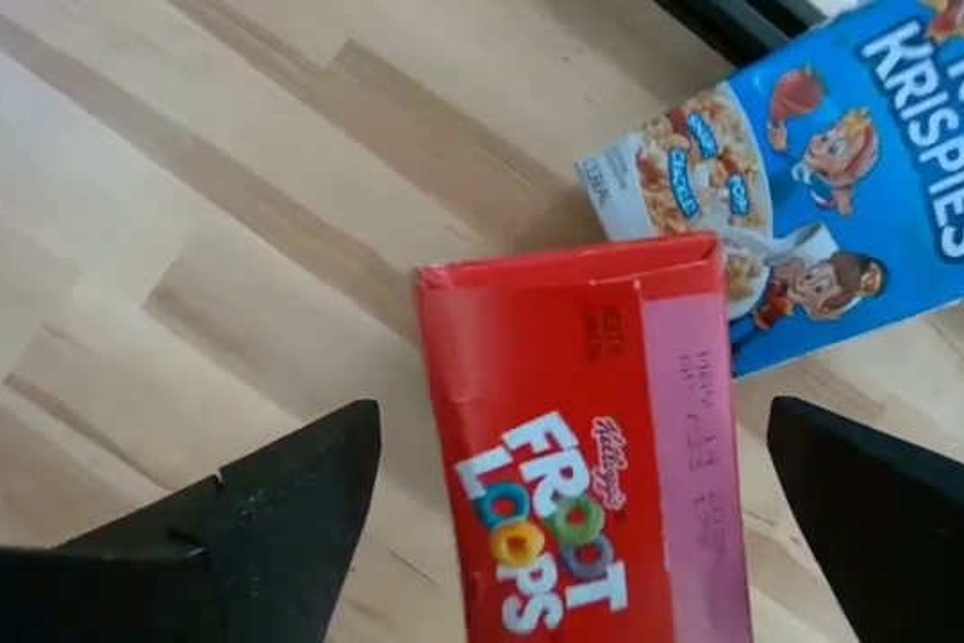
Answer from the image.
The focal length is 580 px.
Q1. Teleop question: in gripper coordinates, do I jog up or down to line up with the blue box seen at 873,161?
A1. You'd move up.

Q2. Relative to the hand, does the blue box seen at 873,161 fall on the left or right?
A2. For the blue box seen at 873,161, it's right.

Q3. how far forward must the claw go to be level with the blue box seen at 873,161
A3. 50 mm in the pointing direction.

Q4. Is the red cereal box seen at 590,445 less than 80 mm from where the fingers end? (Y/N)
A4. Y

